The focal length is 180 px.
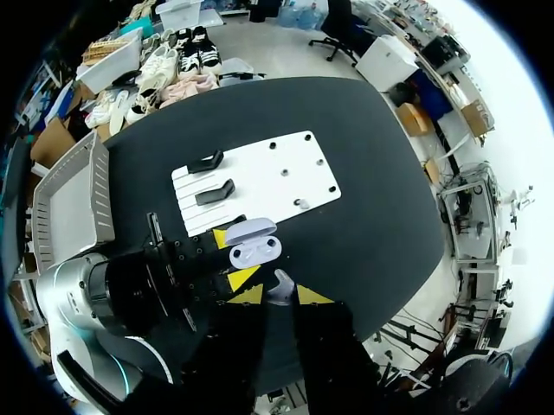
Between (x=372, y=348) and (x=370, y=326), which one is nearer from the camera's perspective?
(x=370, y=326)

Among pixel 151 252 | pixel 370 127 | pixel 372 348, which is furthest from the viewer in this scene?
pixel 372 348

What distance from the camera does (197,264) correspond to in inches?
6.28

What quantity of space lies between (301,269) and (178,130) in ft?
1.237

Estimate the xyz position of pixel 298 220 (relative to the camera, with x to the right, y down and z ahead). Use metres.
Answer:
(0.032, 0.005, 0.339)

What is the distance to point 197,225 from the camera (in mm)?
290

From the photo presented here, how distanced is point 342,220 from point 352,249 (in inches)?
2.61

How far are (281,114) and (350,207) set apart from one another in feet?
0.836

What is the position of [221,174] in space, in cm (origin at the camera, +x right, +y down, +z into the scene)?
(-10.7, -7.7, 31.0)

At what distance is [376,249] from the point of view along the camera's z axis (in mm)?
372

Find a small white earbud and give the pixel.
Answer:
(281,286)

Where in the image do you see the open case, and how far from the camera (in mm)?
(250, 246), 165 mm

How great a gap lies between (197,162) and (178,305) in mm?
228

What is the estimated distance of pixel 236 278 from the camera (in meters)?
0.166

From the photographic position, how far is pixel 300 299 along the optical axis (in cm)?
9.3

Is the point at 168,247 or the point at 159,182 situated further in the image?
the point at 159,182

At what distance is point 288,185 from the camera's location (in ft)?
1.099

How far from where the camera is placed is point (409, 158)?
44.8 centimetres

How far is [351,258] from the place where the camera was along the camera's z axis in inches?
13.94
